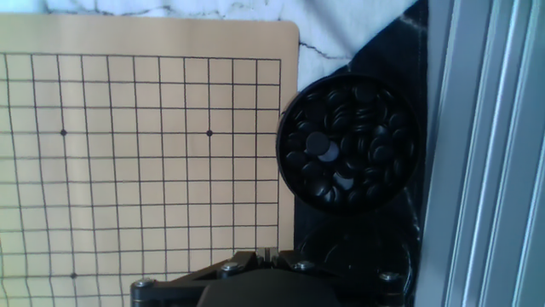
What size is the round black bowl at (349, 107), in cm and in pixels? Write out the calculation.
Physical size ≈ 12.9 cm
Opposite edges: (276, 144), (421, 144)
Size in pixels = 421 - 276 = 145 px
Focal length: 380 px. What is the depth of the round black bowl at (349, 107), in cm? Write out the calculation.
Distance = focal length · physical size / size in pixels = 380 · 12.9 / 145 = 33.8 cm
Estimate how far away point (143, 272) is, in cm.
38.7
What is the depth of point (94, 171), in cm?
36.8
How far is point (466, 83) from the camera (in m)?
0.383
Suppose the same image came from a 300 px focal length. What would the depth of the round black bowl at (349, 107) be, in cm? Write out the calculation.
Distance = focal length · physical size / size in pixels = 300 · 12.9 / 145 = 26.7 cm
